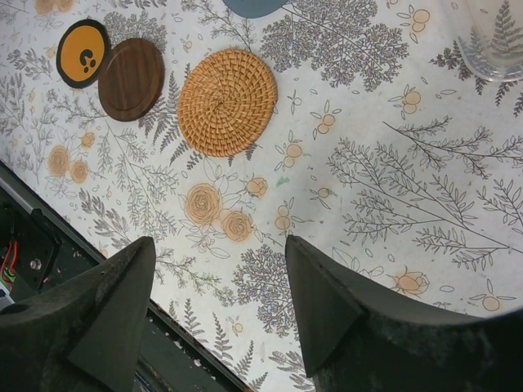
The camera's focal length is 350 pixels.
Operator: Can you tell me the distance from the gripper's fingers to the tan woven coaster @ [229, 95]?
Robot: About 20.5 centimetres.
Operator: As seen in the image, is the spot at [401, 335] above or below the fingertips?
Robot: Below.
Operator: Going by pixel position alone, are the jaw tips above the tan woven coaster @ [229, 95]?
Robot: No.
